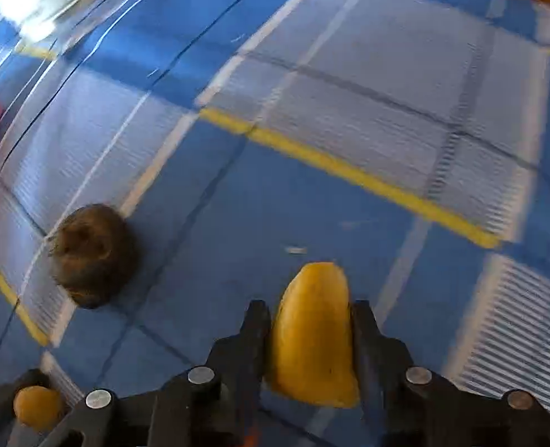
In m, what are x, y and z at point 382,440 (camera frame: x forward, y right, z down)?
(0.061, 0.022, 0.047)

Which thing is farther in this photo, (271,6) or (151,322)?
(271,6)

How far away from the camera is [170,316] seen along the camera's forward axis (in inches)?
5.74

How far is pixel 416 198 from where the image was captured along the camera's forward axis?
5.64 inches

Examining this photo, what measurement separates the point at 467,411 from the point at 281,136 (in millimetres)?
143

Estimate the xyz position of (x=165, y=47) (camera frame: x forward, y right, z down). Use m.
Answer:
(0.207, -0.078, -0.120)

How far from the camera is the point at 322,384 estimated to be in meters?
0.087

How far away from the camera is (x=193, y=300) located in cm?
14.7

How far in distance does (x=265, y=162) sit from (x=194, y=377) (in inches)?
4.36

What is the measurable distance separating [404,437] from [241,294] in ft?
0.313

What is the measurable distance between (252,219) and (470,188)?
102 millimetres

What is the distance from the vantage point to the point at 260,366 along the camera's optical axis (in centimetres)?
9.0

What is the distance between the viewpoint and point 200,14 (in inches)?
8.48

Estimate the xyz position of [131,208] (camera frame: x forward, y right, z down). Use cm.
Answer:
(16.9, -7.5, -0.7)

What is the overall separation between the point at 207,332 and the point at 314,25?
18.7 cm

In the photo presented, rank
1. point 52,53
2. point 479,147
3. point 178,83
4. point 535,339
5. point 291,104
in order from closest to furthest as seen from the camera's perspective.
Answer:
point 535,339 < point 479,147 < point 291,104 < point 178,83 < point 52,53

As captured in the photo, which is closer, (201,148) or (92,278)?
(92,278)

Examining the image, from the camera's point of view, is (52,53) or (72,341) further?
(52,53)

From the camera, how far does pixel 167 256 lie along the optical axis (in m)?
0.156

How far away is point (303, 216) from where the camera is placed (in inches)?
5.93

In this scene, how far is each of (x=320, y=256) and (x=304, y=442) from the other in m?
0.079

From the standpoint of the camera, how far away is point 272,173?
0.160 m

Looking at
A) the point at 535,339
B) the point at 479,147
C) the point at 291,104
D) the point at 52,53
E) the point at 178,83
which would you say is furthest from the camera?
the point at 52,53
